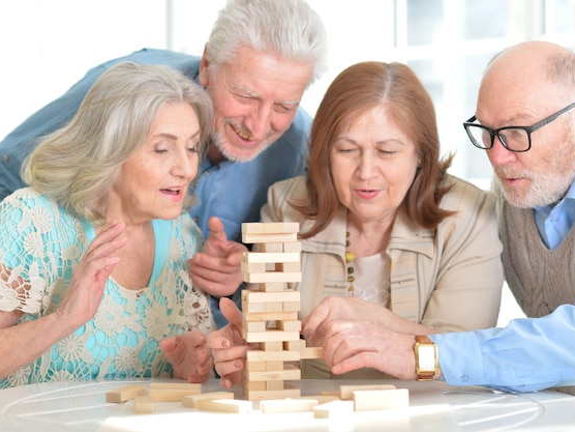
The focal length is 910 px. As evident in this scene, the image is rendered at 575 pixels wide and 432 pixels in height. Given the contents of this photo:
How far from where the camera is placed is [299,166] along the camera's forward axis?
11.3ft

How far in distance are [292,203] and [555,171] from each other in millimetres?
853

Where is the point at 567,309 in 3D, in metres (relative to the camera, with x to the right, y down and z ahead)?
(0.70, 0.23, 2.27)

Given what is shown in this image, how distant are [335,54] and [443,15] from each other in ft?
2.48

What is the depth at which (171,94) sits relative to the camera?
104 inches

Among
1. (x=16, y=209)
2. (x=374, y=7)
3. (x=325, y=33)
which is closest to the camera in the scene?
(x=16, y=209)

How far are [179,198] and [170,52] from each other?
4.16 feet

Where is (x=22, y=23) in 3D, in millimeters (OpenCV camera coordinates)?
(-1935, -1403, 6648)

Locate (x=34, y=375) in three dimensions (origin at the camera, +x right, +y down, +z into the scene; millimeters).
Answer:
(-710, 447, 2559)

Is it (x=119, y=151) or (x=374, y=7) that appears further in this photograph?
(x=374, y=7)

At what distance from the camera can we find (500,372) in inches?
87.9

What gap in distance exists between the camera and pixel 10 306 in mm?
2405

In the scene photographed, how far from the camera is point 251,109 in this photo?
3.05m

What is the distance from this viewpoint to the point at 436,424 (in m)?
1.95

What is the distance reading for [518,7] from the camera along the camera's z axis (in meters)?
5.39

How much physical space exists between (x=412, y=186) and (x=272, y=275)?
0.87m

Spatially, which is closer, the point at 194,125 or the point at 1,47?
the point at 194,125

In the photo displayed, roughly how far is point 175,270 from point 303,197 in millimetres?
511

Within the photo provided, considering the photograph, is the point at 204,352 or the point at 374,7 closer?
the point at 204,352

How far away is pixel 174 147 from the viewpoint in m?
2.64

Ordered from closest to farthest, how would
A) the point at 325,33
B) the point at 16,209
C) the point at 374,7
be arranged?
the point at 16,209 < the point at 325,33 < the point at 374,7

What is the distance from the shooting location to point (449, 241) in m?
2.81

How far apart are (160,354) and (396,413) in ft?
2.92
